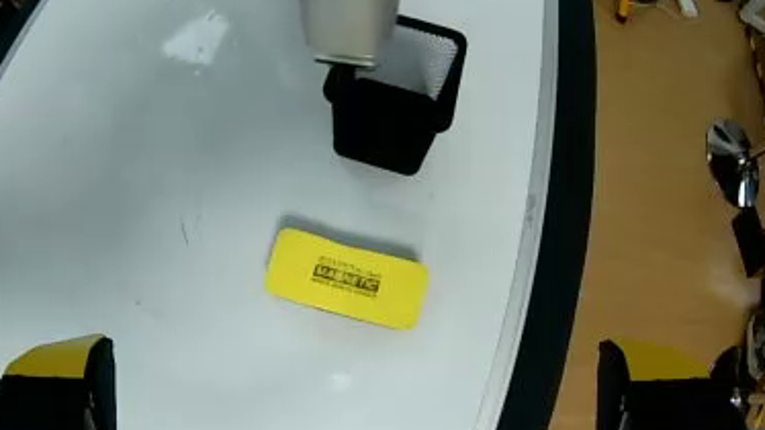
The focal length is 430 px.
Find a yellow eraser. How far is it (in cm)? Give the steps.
Position in the image: (361, 283)
Edge pixels: (270, 259), (422, 300)
Size in pixels = sqrt((422 - 270)^2 + (300 - 259)^2) = 157 px
Real size ≈ 10.9 cm
Depth = focal length * real size / size in pixels = 430 * 10.9 / 157 = 29.9 cm
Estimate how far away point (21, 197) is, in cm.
32.0
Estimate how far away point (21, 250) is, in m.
0.303
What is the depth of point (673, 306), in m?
1.058
